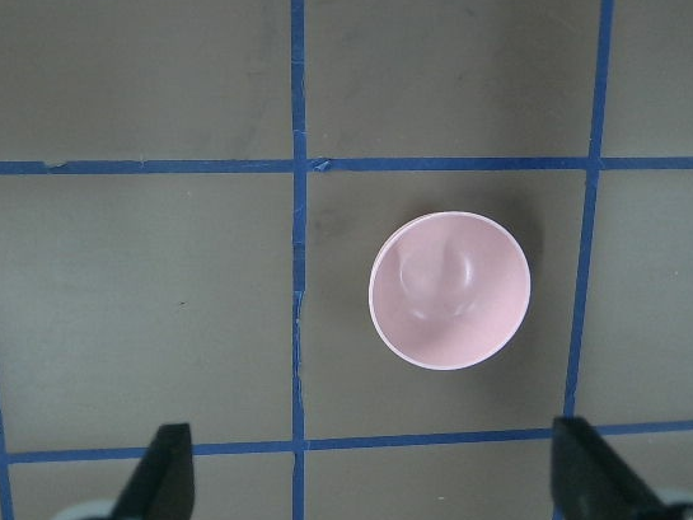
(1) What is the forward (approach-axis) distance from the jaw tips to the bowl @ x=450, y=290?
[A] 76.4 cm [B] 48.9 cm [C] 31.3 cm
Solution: C
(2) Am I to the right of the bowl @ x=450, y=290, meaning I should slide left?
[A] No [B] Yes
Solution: A
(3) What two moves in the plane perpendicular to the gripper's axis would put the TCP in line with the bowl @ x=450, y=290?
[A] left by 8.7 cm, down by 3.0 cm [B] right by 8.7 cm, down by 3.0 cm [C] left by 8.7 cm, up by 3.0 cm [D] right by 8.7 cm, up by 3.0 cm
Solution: B
